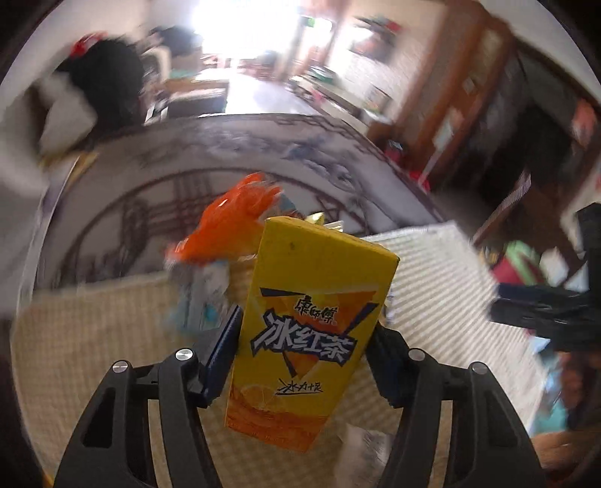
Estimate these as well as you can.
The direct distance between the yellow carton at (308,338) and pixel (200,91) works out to 203 cm.
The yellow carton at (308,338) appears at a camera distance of 9 cm.
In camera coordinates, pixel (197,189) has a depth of 28 cm.
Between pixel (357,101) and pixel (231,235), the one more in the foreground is pixel (231,235).
